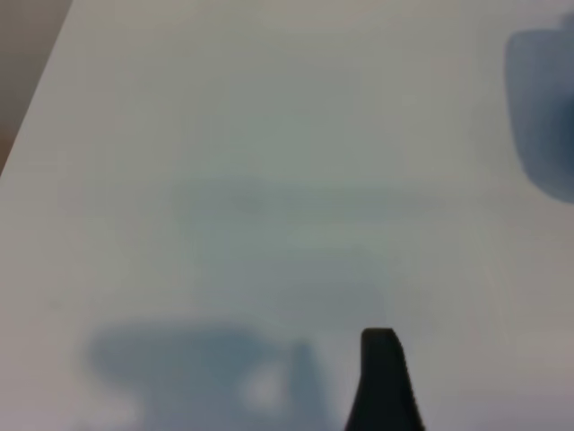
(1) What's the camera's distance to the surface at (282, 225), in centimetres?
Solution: 26.8 cm
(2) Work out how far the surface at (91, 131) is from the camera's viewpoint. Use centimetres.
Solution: 30.3 cm
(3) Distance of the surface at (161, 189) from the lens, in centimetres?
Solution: 28.1 cm
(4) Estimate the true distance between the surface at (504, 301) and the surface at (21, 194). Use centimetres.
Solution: 28.2 cm
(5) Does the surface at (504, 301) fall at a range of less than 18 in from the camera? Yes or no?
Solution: yes
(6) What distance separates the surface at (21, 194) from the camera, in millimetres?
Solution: 280 mm
